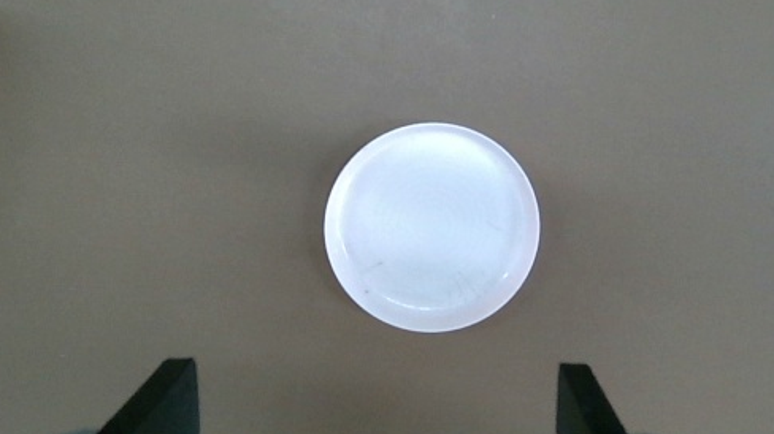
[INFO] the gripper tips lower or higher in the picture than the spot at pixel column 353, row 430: Higher
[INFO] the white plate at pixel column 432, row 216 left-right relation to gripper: Right
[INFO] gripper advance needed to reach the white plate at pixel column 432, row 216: 15 inches
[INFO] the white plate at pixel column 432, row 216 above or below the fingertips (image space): Above
